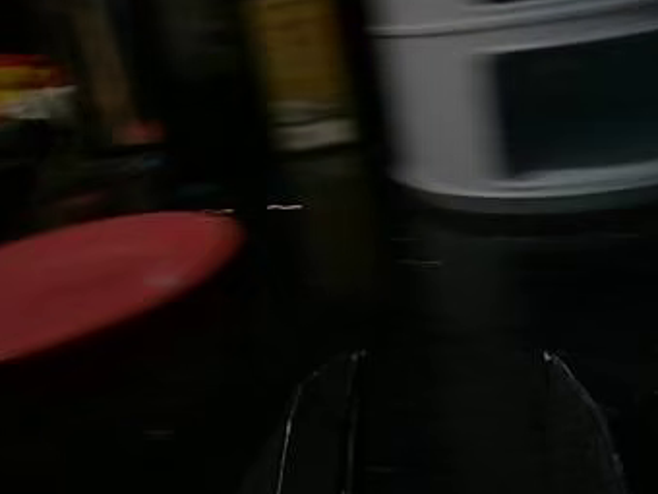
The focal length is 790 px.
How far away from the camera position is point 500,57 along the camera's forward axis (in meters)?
0.426

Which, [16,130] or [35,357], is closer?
[35,357]

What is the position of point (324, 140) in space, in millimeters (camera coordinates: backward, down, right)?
(-716, -97, -4)

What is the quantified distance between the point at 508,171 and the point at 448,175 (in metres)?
0.040

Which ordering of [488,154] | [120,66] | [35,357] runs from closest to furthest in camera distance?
[35,357] < [488,154] < [120,66]

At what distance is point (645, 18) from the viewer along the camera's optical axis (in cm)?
39.3

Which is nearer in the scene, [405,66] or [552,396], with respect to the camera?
[552,396]

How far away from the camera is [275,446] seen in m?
0.086

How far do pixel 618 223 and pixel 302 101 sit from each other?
0.369 meters

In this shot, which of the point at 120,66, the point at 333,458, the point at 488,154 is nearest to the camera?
the point at 333,458

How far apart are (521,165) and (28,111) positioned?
65.3 cm

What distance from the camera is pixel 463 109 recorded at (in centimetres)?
44.2

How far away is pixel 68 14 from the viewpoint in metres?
0.624

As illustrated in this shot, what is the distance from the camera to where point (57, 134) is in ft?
2.711

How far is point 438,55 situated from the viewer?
44.0 centimetres

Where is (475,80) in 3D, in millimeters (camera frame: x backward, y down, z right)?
(-428, -92, 80)

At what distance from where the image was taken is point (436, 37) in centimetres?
43.6

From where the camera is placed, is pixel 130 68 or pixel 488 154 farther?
pixel 130 68

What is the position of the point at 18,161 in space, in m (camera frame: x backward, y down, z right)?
(-0.745, -0.078, -0.285)

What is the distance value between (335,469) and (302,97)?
645 millimetres

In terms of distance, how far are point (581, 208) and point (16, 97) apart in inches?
28.24

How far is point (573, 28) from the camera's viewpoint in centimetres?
40.0

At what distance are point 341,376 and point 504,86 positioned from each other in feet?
1.193
